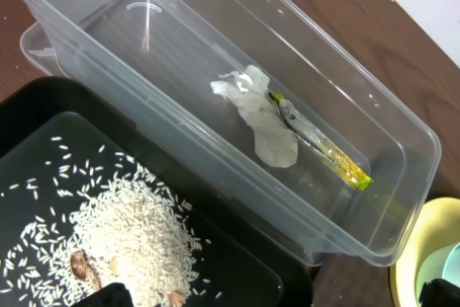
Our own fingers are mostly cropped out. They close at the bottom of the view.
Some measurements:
Expressed in the hand's own frame, the displacement to the white tissue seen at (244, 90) is 3 centimetres left, 2 centimetres up and 24 centimetres forward.
To reach the black tray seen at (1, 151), the hand has to go left.
The forward offset of the black tray from the gripper's fingertips along the approach axis is 16 centimetres.
